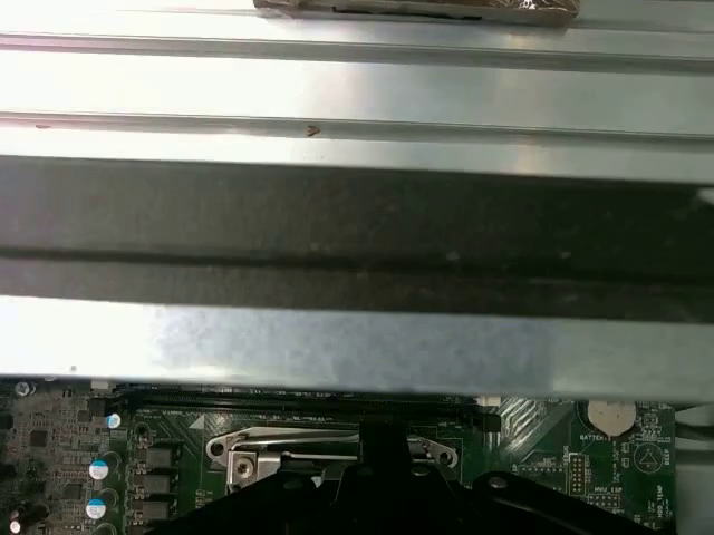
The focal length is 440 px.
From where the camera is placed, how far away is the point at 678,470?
0.196m

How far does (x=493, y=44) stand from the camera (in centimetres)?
21.9

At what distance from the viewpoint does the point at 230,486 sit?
0.578 feet

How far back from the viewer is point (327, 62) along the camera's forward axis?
22.0 centimetres

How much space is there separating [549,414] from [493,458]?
0.030 meters

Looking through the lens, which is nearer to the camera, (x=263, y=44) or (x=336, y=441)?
(x=336, y=441)

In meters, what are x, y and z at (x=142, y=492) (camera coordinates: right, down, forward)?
(-0.086, 0.089, 0.178)

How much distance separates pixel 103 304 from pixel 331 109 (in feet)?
0.652

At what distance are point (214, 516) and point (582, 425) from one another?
15.5 centimetres

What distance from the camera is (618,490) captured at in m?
0.181

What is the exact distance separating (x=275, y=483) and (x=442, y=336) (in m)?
0.084

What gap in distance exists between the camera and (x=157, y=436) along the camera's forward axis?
0.594ft

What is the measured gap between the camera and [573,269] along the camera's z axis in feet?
0.122

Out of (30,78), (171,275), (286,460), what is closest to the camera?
(171,275)

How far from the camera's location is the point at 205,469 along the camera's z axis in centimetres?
18.0

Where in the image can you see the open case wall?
(358, 223)

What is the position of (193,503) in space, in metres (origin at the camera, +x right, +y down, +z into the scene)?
(-0.066, 0.095, 0.180)

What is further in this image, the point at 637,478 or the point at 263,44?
the point at 263,44
